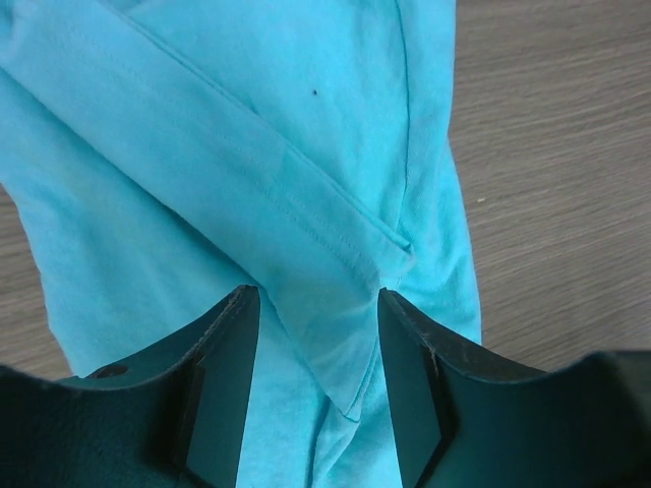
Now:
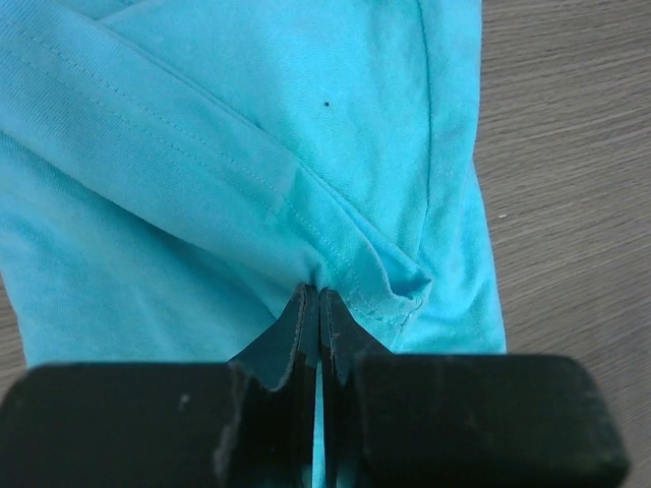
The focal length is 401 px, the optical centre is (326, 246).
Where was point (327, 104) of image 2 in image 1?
[315, 92]
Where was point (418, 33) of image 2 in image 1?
[398, 31]
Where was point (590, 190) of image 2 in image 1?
[565, 178]
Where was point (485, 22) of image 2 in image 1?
[461, 23]
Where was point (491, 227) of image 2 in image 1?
[470, 210]
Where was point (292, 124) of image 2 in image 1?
[284, 111]
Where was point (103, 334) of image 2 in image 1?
[115, 294]
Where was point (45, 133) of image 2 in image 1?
[70, 115]
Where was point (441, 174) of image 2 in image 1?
[419, 157]
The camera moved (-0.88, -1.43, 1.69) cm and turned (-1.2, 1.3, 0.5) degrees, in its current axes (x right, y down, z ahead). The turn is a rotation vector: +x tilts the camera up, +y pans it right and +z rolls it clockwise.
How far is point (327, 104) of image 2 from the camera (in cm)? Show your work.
In image 1: (315, 92)
Lens distortion: small
Without the rotation = (315, 92) rotated by (1.2, -1.3, -0.5) degrees = (304, 82)
Disparity in x = 304 - 327 = -23 px
Pixels from centre = 304 - 326 = -22 px
Depth = (focal length * move right - pixels from centre * move ahead) / disparity = (401 * (-0.88) - (-22) * 1.69) / (-23) = (-352.88 - (-37.18)) / (-23) = -315.7 / (-23) = 13.7 cm
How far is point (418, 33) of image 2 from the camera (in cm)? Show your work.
In image 1: (398, 31)
Lens distortion: small
Without the rotation = (398, 31) rotated by (1.2, -1.3, -0.5) degrees = (387, 20)
Disparity in x = 387 - 418 = -31 px
Pixels from centre = 387 - 326 = 61 px
Depth = (focal length * move right - pixels from centre * move ahead) / disparity = (401 * (-0.88) - 61 * 1.69) / (-31) = (-352.88 - 103.09) / (-31) = -455.97 / (-31) = 14.7 cm
